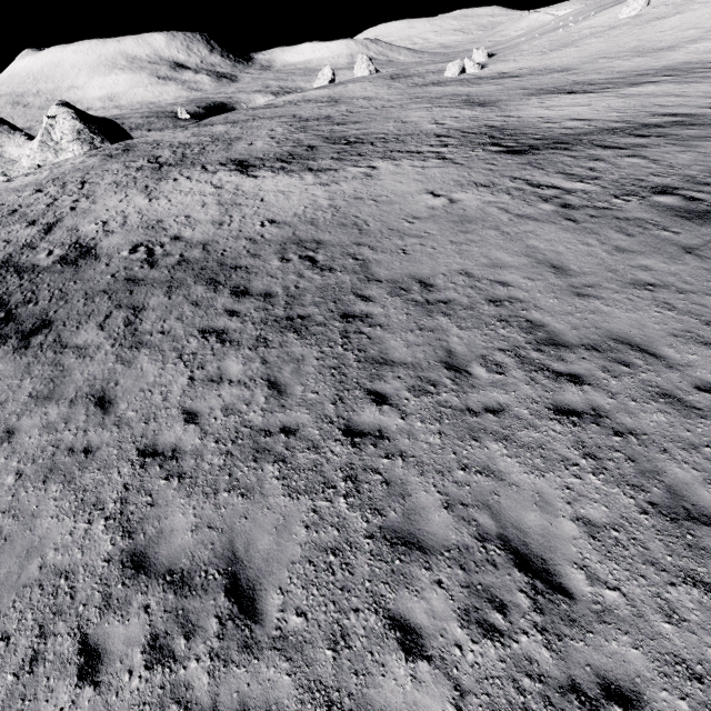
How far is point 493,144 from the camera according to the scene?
24594mm

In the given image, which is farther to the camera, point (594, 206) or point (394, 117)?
point (394, 117)

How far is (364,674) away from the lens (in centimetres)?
424

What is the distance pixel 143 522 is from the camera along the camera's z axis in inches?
236

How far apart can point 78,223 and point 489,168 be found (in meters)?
23.4

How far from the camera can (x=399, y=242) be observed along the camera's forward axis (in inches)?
538

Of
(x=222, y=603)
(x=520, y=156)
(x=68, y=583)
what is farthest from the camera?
(x=520, y=156)

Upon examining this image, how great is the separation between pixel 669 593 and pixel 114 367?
38.6 ft

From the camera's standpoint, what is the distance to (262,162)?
91.5 ft

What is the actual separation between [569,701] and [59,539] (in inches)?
299

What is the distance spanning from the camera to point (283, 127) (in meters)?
42.1

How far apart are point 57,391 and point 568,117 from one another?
38066mm

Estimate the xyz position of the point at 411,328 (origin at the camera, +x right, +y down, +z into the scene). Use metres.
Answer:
(1.48, -0.72, 9.41)

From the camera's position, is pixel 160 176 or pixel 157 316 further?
pixel 160 176

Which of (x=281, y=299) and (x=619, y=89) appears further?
(x=619, y=89)

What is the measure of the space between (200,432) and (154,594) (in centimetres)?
293

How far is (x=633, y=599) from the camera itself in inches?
178

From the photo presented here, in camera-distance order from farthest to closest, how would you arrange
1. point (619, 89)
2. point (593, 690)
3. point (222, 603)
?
point (619, 89), point (222, 603), point (593, 690)

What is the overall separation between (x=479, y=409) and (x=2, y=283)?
1876 centimetres

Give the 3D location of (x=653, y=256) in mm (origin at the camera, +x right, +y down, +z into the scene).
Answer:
(9230, -3077, 11000)

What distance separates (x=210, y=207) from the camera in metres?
19.9

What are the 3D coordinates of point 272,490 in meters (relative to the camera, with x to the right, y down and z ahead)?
(-1.44, 2.36, 6.20)

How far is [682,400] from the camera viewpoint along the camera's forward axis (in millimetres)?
6785
